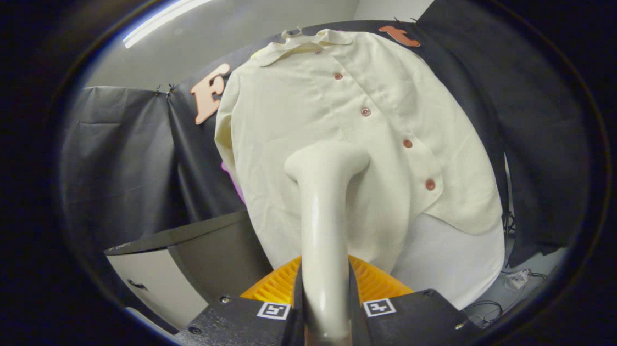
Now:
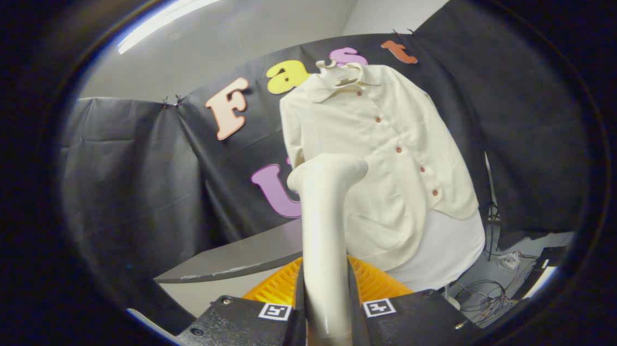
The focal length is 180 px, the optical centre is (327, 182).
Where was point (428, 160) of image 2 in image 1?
[418, 131]
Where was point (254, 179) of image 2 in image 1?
[223, 165]
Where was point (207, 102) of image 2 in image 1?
[193, 89]
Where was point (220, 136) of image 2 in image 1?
[197, 121]
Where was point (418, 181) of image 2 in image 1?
[398, 159]
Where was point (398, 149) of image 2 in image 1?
[364, 112]
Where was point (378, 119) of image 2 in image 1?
[338, 75]
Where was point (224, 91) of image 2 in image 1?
[208, 77]
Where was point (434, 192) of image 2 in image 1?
[428, 184]
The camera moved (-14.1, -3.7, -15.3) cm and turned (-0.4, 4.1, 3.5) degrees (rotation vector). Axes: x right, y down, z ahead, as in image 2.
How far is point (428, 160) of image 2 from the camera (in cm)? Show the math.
Match in image 1: (418, 131)
Lens distortion: too large to triangulate
Estimated depth ~ 41.0 cm
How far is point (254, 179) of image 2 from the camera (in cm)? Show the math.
Match in image 1: (223, 165)
Lens distortion: too large to triangulate
Estimated depth ~ 76.3 cm
